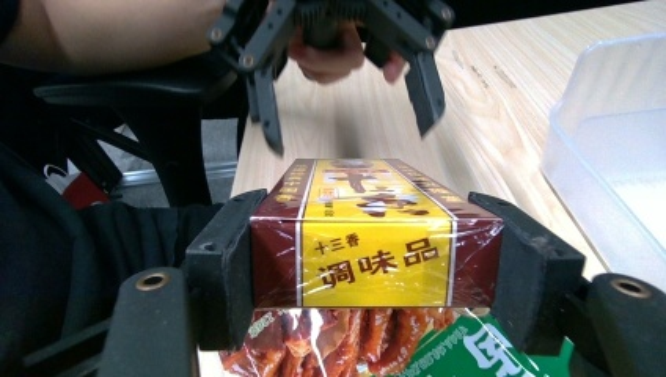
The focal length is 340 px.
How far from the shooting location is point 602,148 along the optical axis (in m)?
0.228

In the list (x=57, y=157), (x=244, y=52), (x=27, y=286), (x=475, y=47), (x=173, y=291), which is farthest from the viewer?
(x=57, y=157)

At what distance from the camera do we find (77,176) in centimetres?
101.7

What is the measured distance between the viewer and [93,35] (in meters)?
0.335

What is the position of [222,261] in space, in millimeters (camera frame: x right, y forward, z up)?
(-21, 65, -14)

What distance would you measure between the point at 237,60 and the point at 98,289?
200 mm

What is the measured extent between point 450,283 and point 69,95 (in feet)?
1.500

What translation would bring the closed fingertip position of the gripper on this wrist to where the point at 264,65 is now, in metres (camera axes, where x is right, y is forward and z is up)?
(-0.045, 0.067, 0.072)

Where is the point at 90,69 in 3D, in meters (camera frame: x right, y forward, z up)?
(-0.263, 0.367, 0.129)

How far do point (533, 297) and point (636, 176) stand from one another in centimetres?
25.8

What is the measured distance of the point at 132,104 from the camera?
375 millimetres

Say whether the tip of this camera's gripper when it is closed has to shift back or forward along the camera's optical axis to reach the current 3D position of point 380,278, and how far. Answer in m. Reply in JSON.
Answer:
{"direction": "back", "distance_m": 0.033}

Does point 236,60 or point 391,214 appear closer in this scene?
point 391,214

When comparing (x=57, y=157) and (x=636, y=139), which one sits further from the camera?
(x=57, y=157)

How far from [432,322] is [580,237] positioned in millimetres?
125

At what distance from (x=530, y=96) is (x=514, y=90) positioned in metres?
0.018

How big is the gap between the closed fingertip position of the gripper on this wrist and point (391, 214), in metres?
0.031

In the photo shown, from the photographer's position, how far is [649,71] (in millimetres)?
223

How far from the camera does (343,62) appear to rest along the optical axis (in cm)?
24.0

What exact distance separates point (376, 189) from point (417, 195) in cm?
1.6

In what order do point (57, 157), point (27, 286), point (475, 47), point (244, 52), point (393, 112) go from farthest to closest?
point (57, 157)
point (475, 47)
point (393, 112)
point (27, 286)
point (244, 52)

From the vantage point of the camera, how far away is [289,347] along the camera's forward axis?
18.9 cm

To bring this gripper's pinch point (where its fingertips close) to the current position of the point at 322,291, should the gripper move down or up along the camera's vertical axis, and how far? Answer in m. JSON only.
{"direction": "down", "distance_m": 0.018}

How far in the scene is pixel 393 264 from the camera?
0.079 metres

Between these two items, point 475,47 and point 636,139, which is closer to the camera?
point 636,139

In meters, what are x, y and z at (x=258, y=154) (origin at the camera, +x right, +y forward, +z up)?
(-0.073, 0.334, 0.033)

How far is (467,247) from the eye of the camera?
79mm
